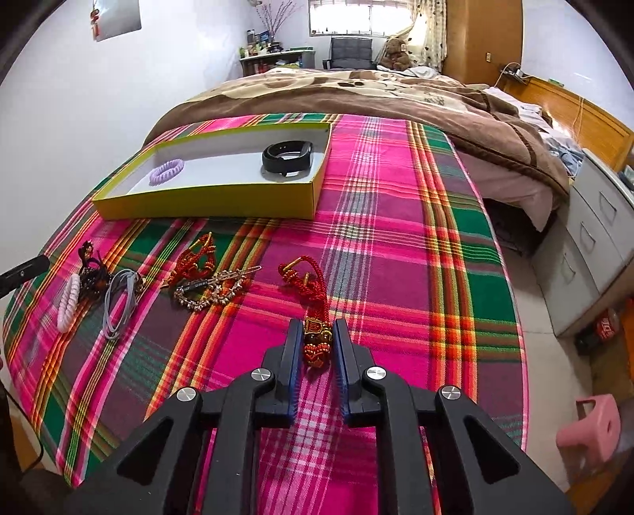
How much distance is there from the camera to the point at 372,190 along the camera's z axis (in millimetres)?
209

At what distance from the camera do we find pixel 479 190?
62.1cm

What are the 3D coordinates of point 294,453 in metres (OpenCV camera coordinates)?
(-0.010, 0.086, 0.087)

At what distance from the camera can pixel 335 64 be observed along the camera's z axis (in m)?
1.921

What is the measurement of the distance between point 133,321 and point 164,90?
1.991 m

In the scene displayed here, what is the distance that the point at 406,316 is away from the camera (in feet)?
0.430

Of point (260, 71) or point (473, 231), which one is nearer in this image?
point (473, 231)

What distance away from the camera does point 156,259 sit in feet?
0.560

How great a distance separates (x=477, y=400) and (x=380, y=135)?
33.7 cm

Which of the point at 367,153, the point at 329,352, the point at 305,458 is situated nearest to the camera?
the point at 305,458

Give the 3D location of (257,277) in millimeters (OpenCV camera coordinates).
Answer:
(-37, 7, 154)

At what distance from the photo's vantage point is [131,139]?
1.112 m

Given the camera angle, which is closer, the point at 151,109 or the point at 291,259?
the point at 291,259

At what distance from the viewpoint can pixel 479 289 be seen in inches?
5.41

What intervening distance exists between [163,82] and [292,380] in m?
2.091

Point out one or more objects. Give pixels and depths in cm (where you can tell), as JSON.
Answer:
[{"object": "red cord charm", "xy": [312, 301]}, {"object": "shallow yellow box", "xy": [205, 202], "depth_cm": 18.4}, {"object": "purple coil band", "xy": [167, 172]}, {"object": "rhinestone clip", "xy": [213, 287], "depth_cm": 14.9}, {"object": "black bracelet", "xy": [287, 157]}, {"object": "red knot ornament", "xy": [197, 257], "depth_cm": 14.7}]

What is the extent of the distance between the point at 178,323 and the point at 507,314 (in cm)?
21.4

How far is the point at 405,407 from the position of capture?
0.060m
